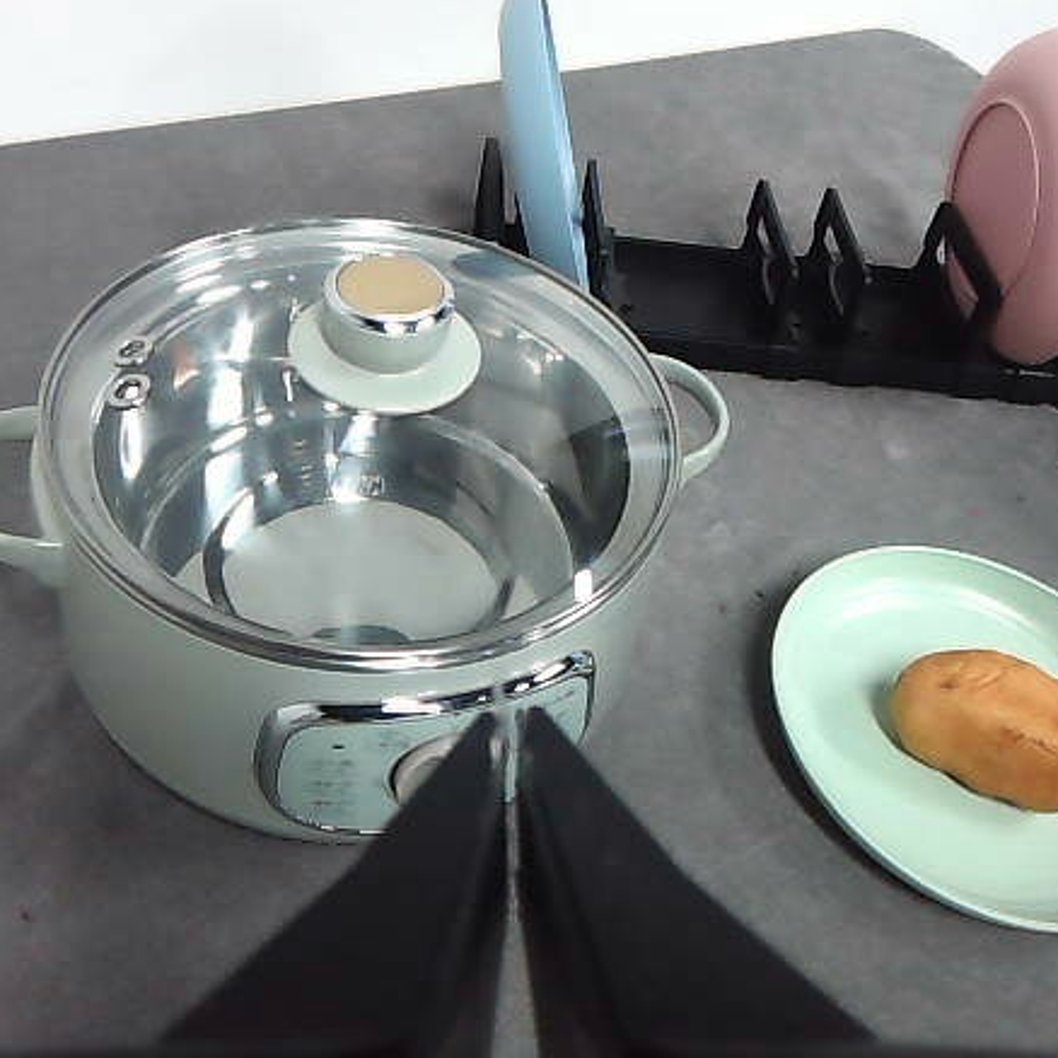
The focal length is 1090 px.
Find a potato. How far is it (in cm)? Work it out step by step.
Pixel: (986, 718)
Opposite edges: (976, 790), (1037, 667)
Apparent size = sqrt((1037 - 976)**2 + (790 - 667)**2) = 137 px
Actual size ~ 6.2 cm
Depth = focal length * actual size / apparent size = 1090 * 6.2 / 137 = 49.3 cm
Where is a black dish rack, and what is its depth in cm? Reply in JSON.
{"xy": [824, 315], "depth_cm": 73.2}
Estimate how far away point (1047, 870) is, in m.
0.488
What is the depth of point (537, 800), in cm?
10.3
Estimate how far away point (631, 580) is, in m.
0.386
